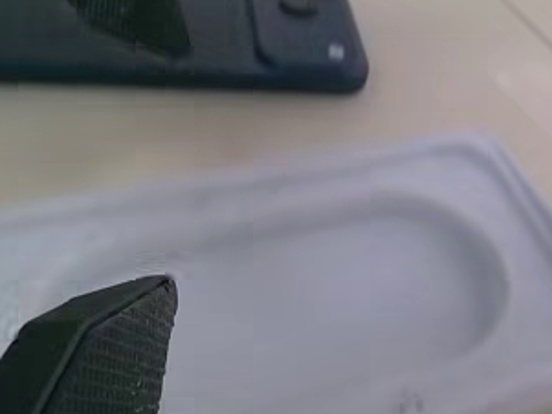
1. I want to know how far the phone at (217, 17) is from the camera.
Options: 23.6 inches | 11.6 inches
11.6 inches
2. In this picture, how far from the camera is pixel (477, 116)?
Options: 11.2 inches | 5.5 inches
11.2 inches
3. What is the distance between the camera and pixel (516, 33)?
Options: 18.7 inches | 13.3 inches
13.3 inches
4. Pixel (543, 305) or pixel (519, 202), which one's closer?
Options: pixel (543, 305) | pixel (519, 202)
pixel (543, 305)
